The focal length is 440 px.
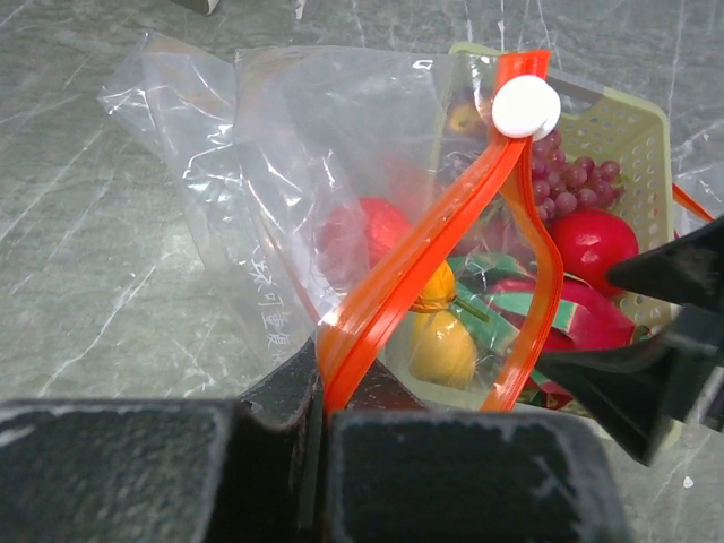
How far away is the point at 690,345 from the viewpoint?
16.2cm

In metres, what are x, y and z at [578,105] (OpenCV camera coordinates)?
(0.199, -0.154, 0.401)

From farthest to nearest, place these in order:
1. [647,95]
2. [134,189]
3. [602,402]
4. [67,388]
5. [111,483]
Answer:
1. [647,95]
2. [134,189]
3. [67,388]
4. [602,402]
5. [111,483]

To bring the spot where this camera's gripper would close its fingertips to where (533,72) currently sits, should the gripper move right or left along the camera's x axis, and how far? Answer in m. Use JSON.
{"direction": "right", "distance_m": 0.044}

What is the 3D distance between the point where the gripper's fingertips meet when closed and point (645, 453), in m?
0.17

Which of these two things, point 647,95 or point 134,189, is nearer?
point 134,189

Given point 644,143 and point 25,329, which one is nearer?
point 25,329

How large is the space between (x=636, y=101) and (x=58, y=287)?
505 millimetres

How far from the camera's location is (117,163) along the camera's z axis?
366 mm

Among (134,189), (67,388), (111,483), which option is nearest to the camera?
(111,483)

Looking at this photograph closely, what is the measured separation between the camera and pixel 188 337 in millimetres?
339

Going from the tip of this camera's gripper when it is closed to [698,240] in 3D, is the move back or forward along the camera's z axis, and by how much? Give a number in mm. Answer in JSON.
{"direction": "forward", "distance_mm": 103}

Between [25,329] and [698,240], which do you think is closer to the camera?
[698,240]

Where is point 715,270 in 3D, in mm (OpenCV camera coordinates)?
(208, -2, 256)

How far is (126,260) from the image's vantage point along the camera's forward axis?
34.6 centimetres

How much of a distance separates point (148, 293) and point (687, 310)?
33.9cm

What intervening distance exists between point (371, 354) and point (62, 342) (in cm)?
31.9

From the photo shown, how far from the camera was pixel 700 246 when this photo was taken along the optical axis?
0.832ft

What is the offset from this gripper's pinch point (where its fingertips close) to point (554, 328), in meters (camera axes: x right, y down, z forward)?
(0.130, 0.018, 0.149)

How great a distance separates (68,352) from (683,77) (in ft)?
2.33

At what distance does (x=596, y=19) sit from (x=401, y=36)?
10.30 inches

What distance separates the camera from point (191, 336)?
0.34 metres

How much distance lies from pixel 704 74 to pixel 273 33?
0.53m

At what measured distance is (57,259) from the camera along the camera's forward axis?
1.102 ft

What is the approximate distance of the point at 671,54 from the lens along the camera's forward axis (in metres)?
0.54

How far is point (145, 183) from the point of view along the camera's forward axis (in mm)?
366

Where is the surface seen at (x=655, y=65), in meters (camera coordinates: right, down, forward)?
(0.358, -0.255, 0.532)
